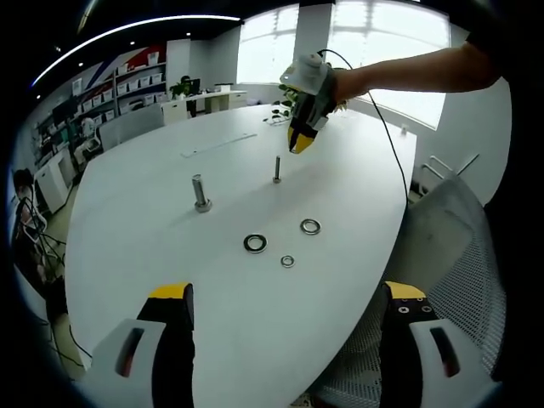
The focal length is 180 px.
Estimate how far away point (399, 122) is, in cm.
176.3
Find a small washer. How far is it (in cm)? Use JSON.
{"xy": [250, 237], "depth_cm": 26.8}
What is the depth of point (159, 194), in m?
0.33
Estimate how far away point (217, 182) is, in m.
0.38
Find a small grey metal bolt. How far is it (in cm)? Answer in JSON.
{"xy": [202, 204], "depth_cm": 29.7}
